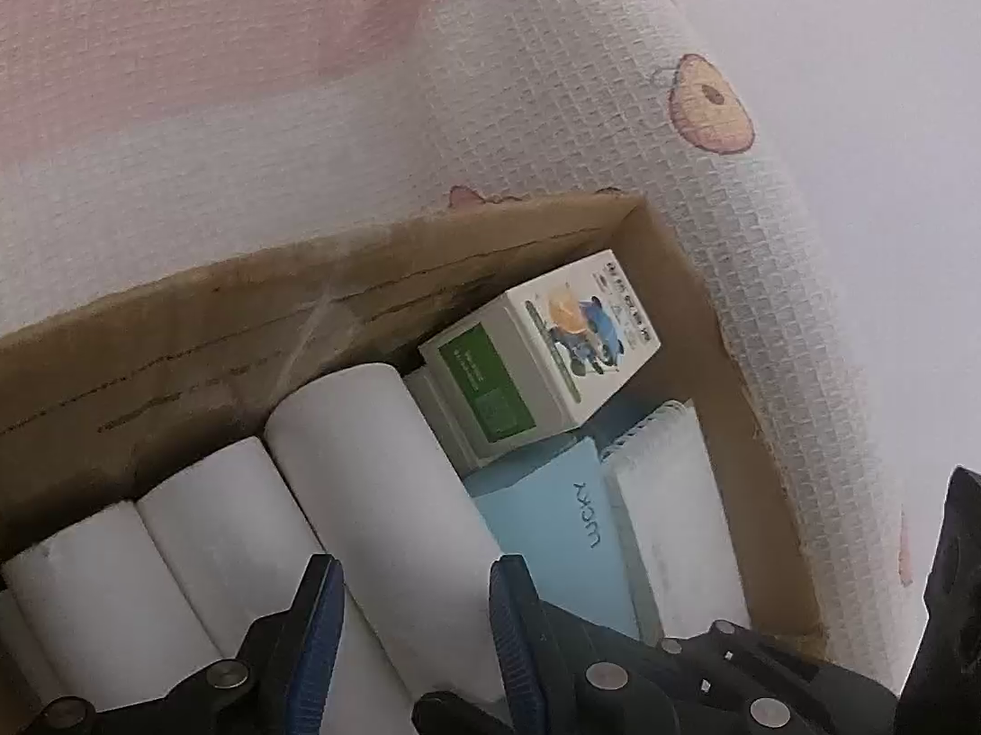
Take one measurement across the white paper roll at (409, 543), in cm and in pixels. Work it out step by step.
Physical size ≈ 10.4 cm
Opposite edges: (315, 381), (500, 699)
Size in the image = √((500 - 315)² + (699 - 381)²) = 368 px
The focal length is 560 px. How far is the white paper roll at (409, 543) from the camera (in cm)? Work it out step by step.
Distance from the camera = focal length · physical size / size in the image = 560 · 10.4 / 368 = 15.8 cm
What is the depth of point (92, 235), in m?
0.25
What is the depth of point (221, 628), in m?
0.14
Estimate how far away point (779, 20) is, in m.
0.22
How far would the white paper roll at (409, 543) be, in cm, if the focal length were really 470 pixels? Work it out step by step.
Distance from the camera = focal length · physical size / size in the image = 470 · 10.4 / 368 = 13.3 cm
